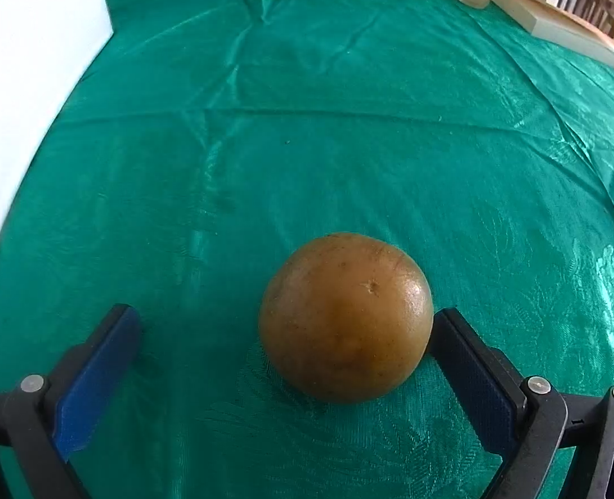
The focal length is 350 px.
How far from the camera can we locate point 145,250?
0.126m

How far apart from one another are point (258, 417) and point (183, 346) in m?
0.035

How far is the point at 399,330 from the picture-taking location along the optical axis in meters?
0.081

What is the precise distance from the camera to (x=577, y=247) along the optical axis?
139mm

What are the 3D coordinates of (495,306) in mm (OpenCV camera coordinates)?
(75, 24, 123)

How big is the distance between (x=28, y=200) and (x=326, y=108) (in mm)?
167

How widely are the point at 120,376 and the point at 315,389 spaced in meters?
0.058

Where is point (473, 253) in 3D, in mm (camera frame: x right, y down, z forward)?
(70, 3, 134)

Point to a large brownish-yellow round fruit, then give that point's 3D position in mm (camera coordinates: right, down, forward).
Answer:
(346, 316), at (9, 16, 80)

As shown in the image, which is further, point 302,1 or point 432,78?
point 302,1

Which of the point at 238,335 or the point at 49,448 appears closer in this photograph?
the point at 49,448

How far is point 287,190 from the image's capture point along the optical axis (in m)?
0.145

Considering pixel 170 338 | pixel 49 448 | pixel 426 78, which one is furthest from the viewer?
pixel 426 78

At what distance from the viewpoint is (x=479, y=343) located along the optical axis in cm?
8.8

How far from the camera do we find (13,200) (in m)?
0.132

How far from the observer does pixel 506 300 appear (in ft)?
0.407

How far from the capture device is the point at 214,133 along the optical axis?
0.526 ft
